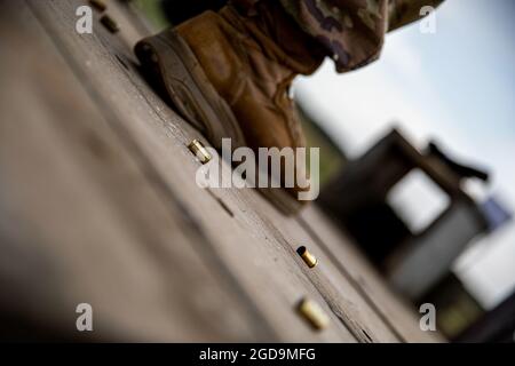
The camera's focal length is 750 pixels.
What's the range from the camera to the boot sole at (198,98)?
96.4 centimetres
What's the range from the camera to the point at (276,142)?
106.5 centimetres
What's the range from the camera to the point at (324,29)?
102.3 centimetres
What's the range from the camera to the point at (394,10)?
111.0 centimetres
